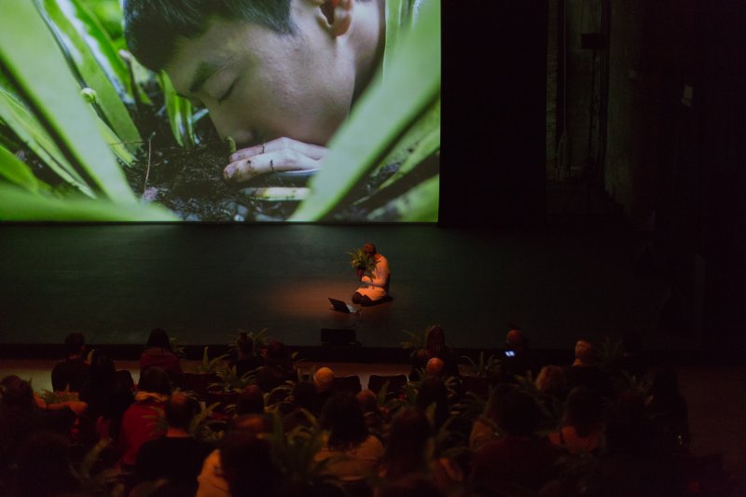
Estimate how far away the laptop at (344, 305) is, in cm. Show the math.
Opposite edges: (329, 302), (358, 310)
Real size ≈ 26.3 cm
Size in the image = sqrt((358 - 329)^2 + (310 - 302)^2) = 30 px
Focal length ≈ 1040 px
Depth = focal length * real size / size in the image = 1040 * 26.3 / 30 = 911.7 cm
